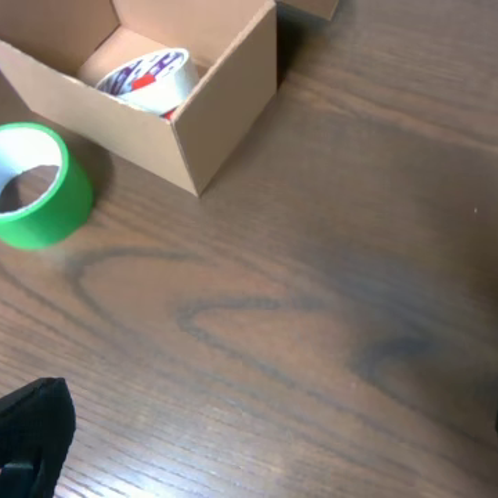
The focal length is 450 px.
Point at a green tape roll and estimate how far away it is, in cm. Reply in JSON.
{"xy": [17, 147], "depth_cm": 36.6}
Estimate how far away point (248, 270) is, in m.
0.35
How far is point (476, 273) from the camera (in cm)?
35.2
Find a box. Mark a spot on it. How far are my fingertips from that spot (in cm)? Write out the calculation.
Where the fingertips would meet: pixel (281, 411), depth ≈ 9.5 cm
Box: pixel (57, 42), depth ≈ 40.0 cm
Forward = object depth - fingertip depth = 40.0 - 9.5 = 30.5 cm
Right of the fingertips ≈ -20.2 cm
Down from the fingertips ≈ -21.9 cm
Straight-line distance = √(forward² + right² + down²) = √(30.5² + (-20.2)² + (-21.9)²) = 42.6 cm
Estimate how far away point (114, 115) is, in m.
0.32
